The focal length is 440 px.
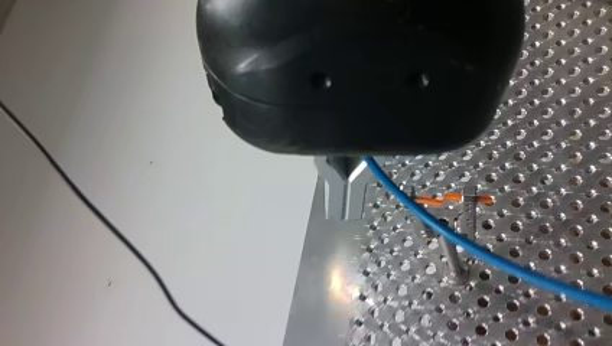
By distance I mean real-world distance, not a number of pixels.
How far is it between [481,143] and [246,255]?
39.21 inches

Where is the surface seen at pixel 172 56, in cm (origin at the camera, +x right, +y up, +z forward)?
(-53.2, 48.8, 170.7)

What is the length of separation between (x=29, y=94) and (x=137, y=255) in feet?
3.486

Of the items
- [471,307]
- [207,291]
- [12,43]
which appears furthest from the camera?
[12,43]

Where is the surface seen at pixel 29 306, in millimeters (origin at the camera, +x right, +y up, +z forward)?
(-910, -403, 1429)

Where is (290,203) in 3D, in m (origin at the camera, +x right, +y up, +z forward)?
(-0.056, -0.063, 1.296)

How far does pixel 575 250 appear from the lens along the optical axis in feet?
1.039

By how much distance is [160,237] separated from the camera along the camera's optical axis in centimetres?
138.2

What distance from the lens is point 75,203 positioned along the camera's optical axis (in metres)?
1.521

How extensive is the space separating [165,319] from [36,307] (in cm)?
50.8

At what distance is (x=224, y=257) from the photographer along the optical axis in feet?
4.258

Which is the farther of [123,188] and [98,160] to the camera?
[98,160]

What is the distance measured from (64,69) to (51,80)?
2.85 inches

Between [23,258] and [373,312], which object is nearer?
[373,312]

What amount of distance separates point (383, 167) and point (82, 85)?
1772 mm

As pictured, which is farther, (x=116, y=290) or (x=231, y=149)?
(x=231, y=149)

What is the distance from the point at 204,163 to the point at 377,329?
3.898 feet

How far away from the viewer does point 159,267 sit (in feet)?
4.407

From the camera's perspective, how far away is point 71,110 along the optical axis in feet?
5.830

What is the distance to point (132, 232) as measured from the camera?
1.422 metres

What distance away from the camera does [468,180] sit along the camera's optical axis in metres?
0.364

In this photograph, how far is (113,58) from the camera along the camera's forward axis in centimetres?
182.2

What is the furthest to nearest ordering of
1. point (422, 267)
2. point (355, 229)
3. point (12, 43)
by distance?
point (12, 43), point (355, 229), point (422, 267)
